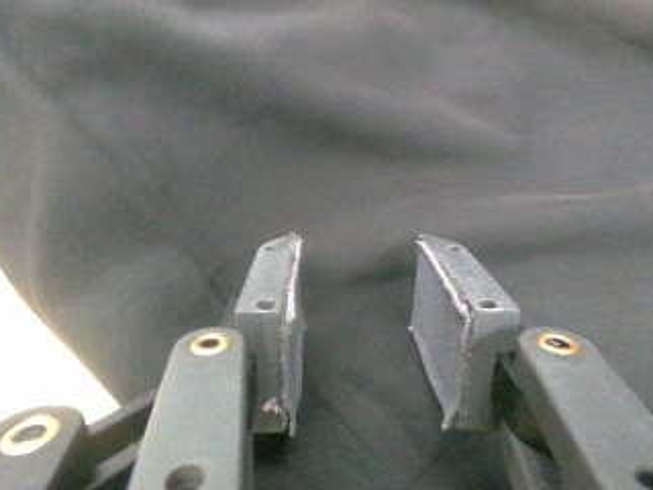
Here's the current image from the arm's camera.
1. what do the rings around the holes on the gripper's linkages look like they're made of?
brass-coloured metal
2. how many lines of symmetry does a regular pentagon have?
A regular pentagon has five lines of symmetry.
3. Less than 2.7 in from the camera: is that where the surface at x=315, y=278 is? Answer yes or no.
No.
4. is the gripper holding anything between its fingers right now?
No, it's empty.
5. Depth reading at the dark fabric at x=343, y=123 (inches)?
5.9
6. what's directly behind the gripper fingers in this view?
dark wrinkled cloth
